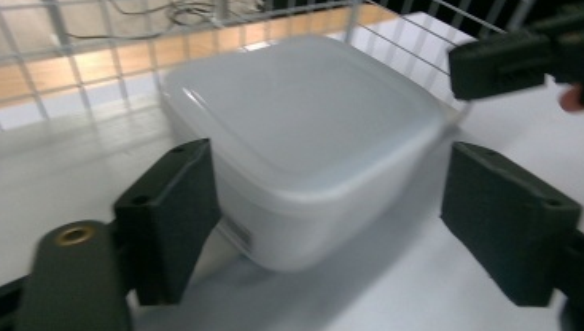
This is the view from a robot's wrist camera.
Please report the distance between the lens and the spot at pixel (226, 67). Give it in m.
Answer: 0.205
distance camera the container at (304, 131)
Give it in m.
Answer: 0.170
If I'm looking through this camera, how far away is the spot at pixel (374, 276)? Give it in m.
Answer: 0.196
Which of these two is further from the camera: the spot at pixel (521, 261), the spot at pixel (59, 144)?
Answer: spot at pixel (59, 144)
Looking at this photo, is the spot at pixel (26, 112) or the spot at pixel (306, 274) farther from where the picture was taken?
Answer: spot at pixel (26, 112)
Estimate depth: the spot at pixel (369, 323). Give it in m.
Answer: 0.175
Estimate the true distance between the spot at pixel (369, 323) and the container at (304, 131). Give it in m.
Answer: 0.105
